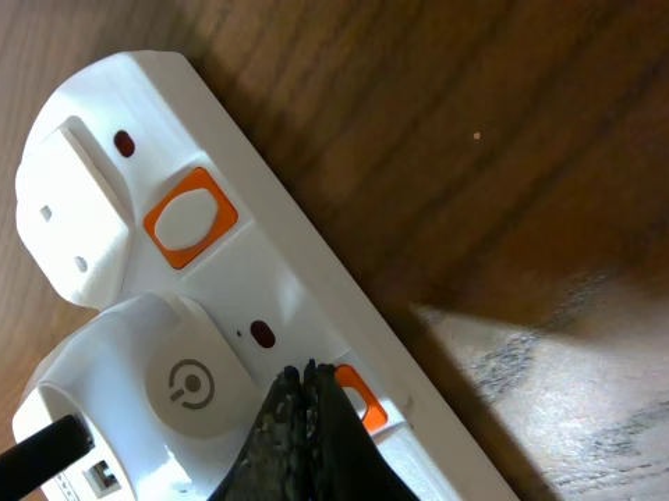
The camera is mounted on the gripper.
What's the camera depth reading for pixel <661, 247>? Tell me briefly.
Roughly 0.084 m.
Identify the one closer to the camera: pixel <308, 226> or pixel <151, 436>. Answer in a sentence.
Pixel <151, 436> is the nearer one.
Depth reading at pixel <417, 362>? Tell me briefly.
Looks like 0.114 m.
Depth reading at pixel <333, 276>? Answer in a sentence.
It's 0.107 m away.
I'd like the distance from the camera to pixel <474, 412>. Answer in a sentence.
Its depth is about 0.112 m.
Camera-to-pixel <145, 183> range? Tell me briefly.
Somewhere near 0.102 m.
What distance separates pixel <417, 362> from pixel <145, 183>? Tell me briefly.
About 0.079 m.
